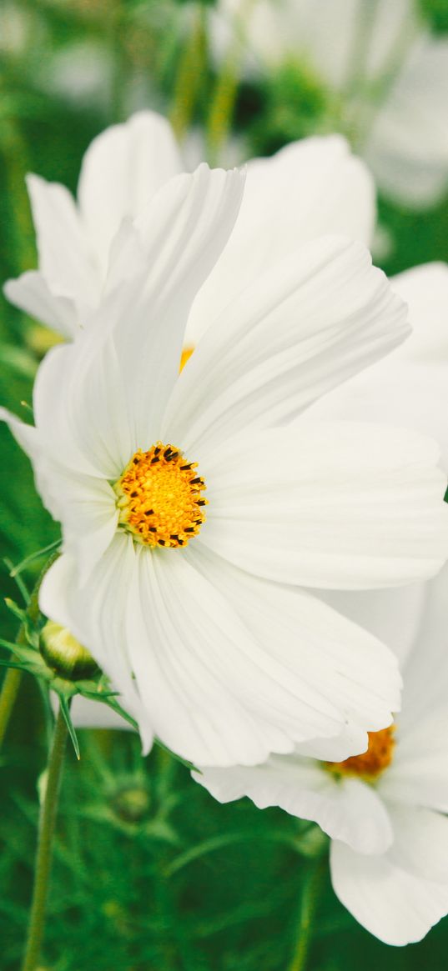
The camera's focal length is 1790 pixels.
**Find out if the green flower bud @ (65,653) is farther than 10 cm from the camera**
Yes.

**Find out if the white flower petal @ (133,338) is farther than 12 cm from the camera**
Yes.

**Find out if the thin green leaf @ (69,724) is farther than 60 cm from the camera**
No.

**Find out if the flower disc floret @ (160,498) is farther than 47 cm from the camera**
No.

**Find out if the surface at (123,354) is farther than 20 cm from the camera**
Yes.

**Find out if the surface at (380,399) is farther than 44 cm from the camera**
No.

